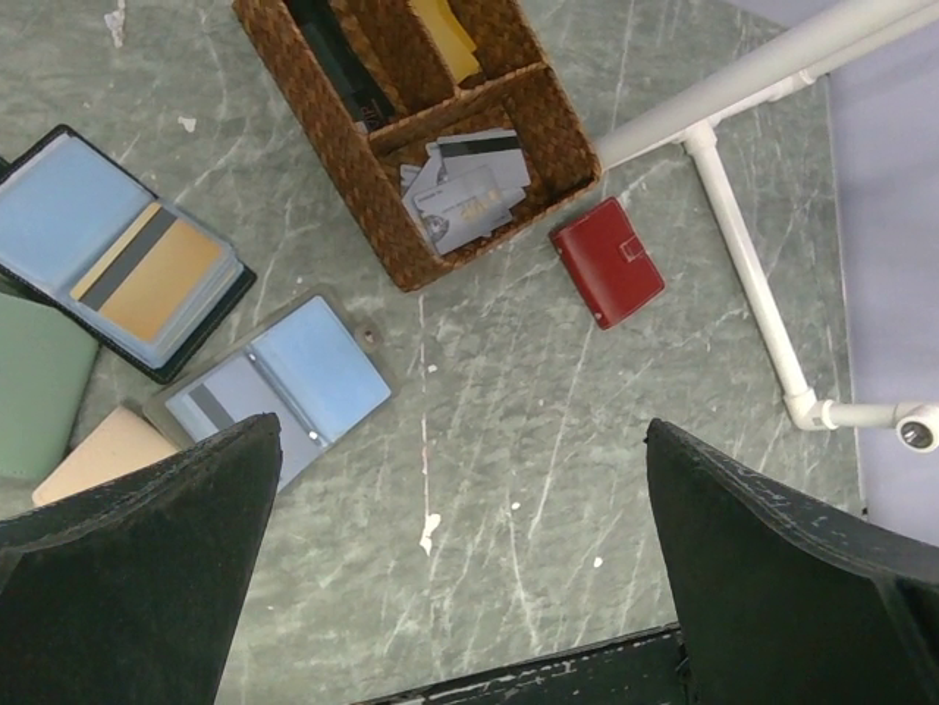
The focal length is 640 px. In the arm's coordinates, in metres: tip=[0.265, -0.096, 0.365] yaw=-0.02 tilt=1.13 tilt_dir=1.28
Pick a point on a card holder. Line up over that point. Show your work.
Card holder: at (50, 250)
Spot straight below the gripper: (234, 450)
Gap right in the picture ≈ -0.122 m
Gap up in the picture ≈ 0.122 m
Picture right, in the arm's axes = (cos(yaw), sin(yaw)) = (cos(-0.02), sin(-0.02)) = (1.000, -0.020)
Picture up, in the arm's axes = (-sin(yaw), cos(yaw)) = (0.020, 1.000)
Move = gap right · picture right + gap up · picture up = -0.122 · (1.000, -0.020) + 0.122 · (0.020, 1.000) = (-0.120, 0.124) m
New position = tip + move = (0.265, -0.096) + (-0.120, 0.124) = (0.145, 0.028) m
Length of the move = √((-0.120)² + 0.124²) = 0.173 m
Already lined up (within 0.02 m)? 0.173 ≥ 0.02, so no
